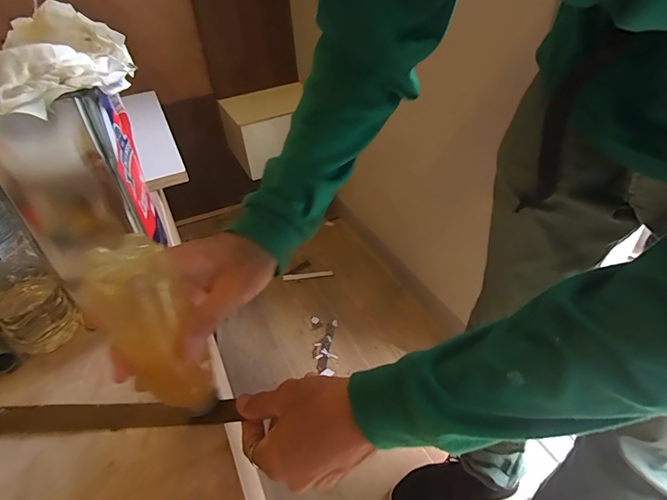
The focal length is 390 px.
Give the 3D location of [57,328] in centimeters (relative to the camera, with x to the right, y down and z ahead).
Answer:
(-29.8, 8.5, 40.3)

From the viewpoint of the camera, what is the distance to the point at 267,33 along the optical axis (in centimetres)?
162.7

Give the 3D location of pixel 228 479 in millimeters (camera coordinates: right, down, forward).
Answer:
(-80, 174, 292)

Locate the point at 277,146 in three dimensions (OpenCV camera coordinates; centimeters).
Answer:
(-20.4, -37.1, 139.5)

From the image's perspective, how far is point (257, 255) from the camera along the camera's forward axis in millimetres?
315

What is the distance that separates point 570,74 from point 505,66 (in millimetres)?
331

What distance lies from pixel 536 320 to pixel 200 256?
0.728ft

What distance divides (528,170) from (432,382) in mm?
337

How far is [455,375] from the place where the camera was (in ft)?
0.77

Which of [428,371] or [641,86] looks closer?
[428,371]

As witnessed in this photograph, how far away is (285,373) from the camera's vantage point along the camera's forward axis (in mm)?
1130

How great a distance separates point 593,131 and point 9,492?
611 millimetres

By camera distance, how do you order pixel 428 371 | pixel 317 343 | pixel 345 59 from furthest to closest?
pixel 317 343 > pixel 345 59 > pixel 428 371

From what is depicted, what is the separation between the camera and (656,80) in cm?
34.5

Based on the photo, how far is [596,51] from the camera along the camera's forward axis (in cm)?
37.7

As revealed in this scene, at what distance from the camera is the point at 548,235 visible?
19.88 inches

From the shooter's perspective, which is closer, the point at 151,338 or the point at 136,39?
the point at 151,338

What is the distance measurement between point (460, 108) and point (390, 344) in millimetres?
667

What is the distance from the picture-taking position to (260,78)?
1690mm

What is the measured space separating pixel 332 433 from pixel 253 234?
166mm

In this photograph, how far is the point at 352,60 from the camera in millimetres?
340

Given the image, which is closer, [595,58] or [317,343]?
[595,58]

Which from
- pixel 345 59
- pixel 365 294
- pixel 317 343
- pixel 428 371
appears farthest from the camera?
pixel 365 294
